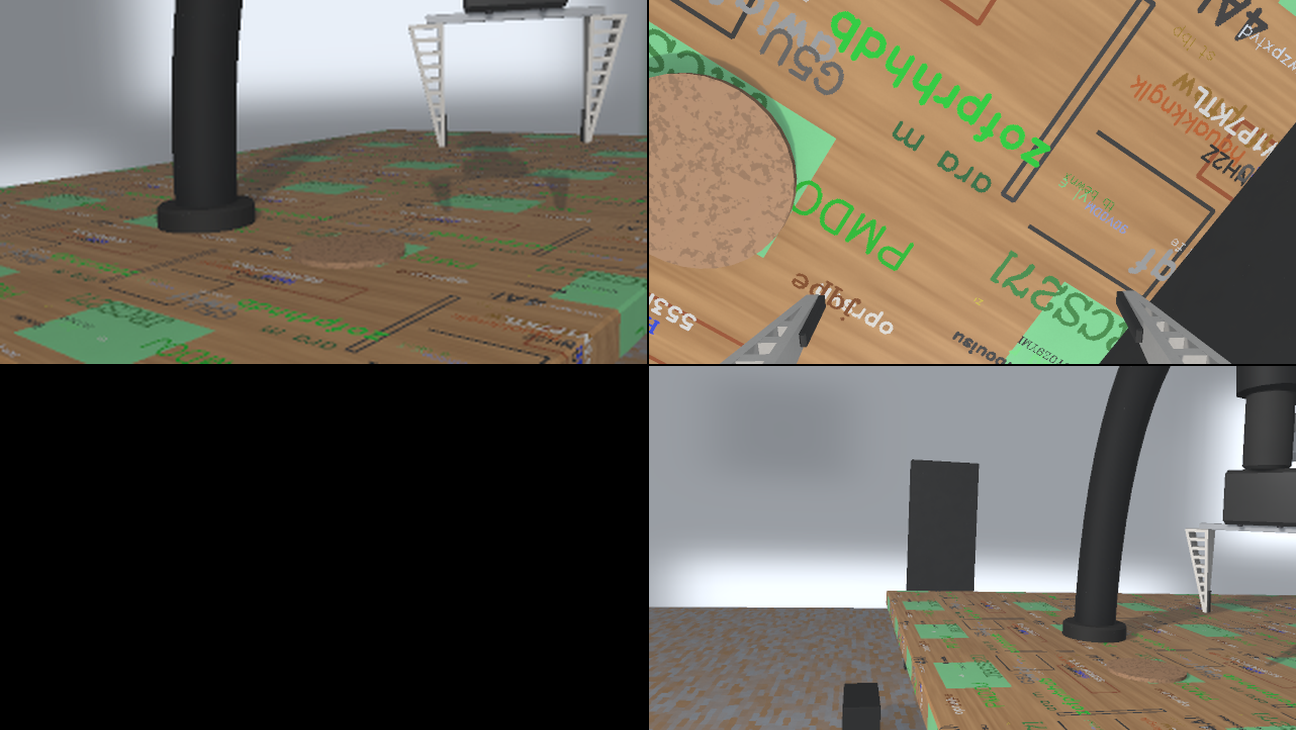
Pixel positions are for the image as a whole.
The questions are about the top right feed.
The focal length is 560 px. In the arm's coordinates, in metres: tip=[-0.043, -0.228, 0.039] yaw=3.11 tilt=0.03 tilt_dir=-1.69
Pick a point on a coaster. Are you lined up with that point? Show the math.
Coaster: at (714, 172)
Where the gripper would land: (969, 216)
Offset right in the picture ≈ -0.108 m
Offset up in the picture ≈ 0.022 m
Picture right, in the arm's axes = (cos(yaw), sin(yaw)) = (cos(3.11), sin(3.11)) = (-1.000, 0.032)
Picture up, in the arm's axes = (-sin(yaw), cos(yaw)) = (-0.032, -1.000)
Move = offset right · picture right + offset up · picture up = -0.108 · (-1.000, 0.032) + 0.022 · (-0.032, -1.000) = (0.107, -0.025) m
Goal = tip + move = (-0.043, -0.228) + (0.107, -0.025) = (0.064, -0.253) m
Length of the move = √(0.107² + (-0.025)²) = 0.110 m
Lined up (within 0.02 m)? 0.110 ≥ 0.02, so no
